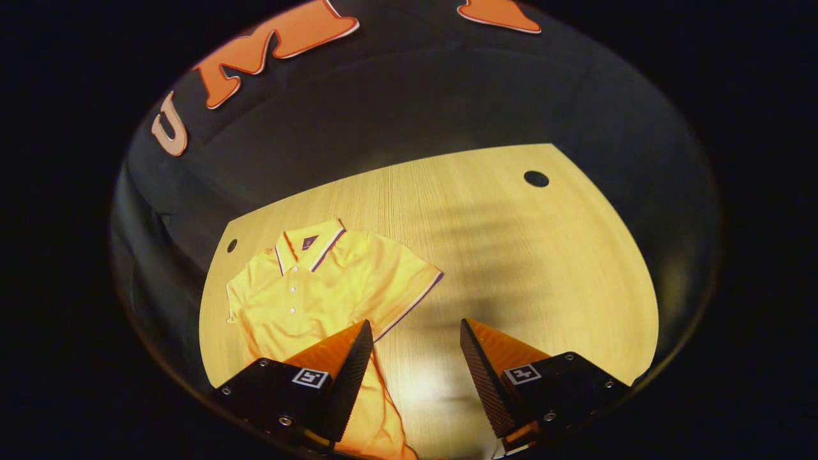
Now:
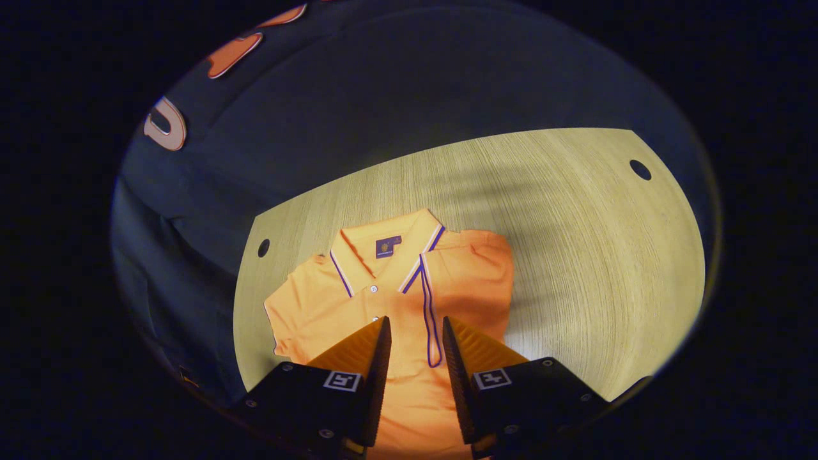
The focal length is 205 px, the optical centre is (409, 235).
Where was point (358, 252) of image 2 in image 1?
[292, 246]
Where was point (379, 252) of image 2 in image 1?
[304, 246]
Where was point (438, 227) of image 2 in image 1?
[339, 230]
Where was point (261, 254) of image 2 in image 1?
[229, 250]
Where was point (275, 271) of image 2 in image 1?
[237, 263]
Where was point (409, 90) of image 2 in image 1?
[333, 134]
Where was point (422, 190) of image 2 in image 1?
[339, 205]
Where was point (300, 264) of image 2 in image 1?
[255, 255]
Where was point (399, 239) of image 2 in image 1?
[317, 237]
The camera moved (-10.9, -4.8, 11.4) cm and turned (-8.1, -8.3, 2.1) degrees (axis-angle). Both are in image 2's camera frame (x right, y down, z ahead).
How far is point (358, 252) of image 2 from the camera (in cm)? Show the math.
Match in image 1: (292, 246)
Lens distortion: too large to triangulate
Depth by eye ≈ 27.9 cm
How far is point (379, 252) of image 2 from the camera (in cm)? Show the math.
Match in image 1: (304, 246)
Lens distortion: too large to triangulate
Depth by eye ≈ 26.8 cm
